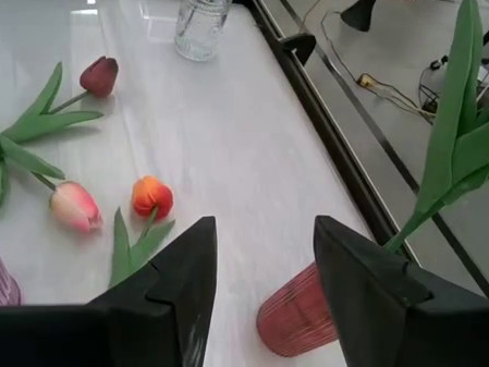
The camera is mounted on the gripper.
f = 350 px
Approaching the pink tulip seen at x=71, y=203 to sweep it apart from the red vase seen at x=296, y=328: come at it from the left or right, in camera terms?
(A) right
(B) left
(A) right
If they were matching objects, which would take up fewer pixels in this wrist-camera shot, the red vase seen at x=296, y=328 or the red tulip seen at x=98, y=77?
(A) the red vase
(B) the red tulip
(B) the red tulip
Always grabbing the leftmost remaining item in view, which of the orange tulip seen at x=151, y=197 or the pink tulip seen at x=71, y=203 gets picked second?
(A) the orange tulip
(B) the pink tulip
(A) the orange tulip
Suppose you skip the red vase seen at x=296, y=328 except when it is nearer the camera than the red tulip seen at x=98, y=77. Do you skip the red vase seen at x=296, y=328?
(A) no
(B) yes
(A) no
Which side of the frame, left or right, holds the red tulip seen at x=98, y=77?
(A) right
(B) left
(B) left
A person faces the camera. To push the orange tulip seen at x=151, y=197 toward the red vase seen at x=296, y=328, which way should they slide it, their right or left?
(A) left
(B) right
(A) left
